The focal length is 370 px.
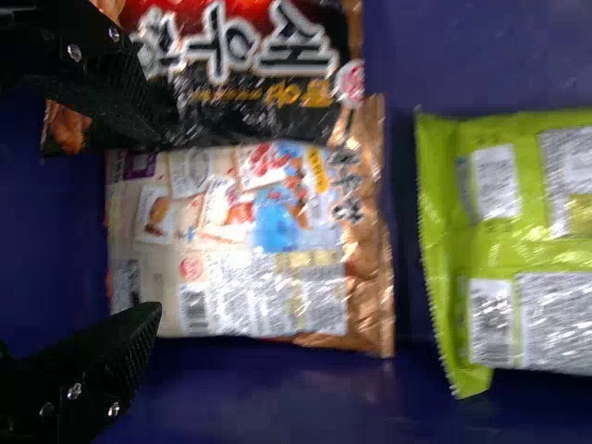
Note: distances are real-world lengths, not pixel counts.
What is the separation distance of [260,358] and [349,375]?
0.214ft

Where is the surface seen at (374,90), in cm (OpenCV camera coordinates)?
(5.3, -9.3, 25.9)

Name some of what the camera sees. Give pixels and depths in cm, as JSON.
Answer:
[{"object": "pale snack bag", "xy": [268, 268], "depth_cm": 24.1}, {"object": "dark packet", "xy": [264, 102], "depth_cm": 21.4}]

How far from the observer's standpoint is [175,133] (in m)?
0.24

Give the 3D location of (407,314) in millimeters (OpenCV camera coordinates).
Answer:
(78, 69, 265)

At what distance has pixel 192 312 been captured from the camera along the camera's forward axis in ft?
0.82

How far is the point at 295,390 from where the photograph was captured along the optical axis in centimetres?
21.2

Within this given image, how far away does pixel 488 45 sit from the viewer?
23.7cm

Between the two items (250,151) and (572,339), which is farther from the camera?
(250,151)

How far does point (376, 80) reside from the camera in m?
0.26

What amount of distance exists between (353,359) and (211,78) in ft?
0.67

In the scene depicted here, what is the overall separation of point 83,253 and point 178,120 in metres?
0.14

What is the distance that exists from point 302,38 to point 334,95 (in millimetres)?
38

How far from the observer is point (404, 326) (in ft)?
0.87

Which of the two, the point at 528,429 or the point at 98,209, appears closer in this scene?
the point at 528,429

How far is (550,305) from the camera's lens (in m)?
0.18

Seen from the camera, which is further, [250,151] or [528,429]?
[250,151]

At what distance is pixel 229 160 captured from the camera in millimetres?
249
